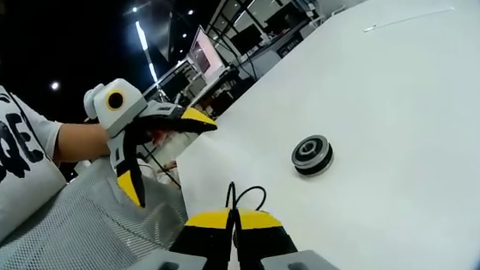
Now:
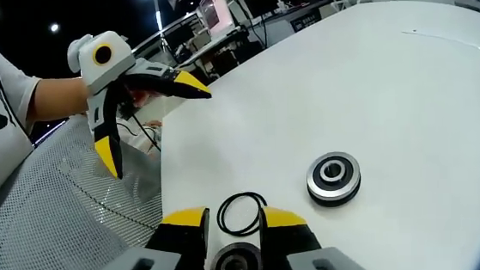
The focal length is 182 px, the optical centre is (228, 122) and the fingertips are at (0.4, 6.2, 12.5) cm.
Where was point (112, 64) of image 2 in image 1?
[126, 109]
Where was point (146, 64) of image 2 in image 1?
[157, 105]
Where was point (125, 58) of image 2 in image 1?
[137, 102]
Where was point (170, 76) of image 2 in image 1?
[178, 114]
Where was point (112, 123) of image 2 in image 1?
[133, 160]
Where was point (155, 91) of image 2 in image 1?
[168, 130]
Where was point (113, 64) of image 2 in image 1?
[127, 108]
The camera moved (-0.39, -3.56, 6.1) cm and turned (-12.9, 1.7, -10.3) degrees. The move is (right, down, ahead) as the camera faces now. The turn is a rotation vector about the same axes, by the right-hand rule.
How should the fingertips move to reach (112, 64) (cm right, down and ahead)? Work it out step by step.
Match in image 1: (126, 109)
Lens distortion: too large to triangulate
Estimated depth ≈ 19.1 cm
Right of the camera ≈ -14.8 cm
Down from the camera ≈ -7.4 cm
From the fingertips = (right, down, depth) − fingertips = (-14.8, -7.4, 19.1) − (0.4, 6.2, 12.5) = (-15.2, -13.6, 6.6) cm
Between the fingers? no
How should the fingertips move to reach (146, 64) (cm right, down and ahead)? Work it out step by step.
Match in image 1: (157, 105)
Lens distortion: too large to triangulate
Estimated depth ≈ 22.7 cm
Right of the camera ≈ -11.4 cm
Down from the camera ≈ -8.2 cm
From the fingertips = (right, down, depth) − fingertips = (-11.4, -8.2, 22.7) − (0.4, 6.2, 12.5) = (-11.8, -14.4, 10.2) cm
Between the fingers? no
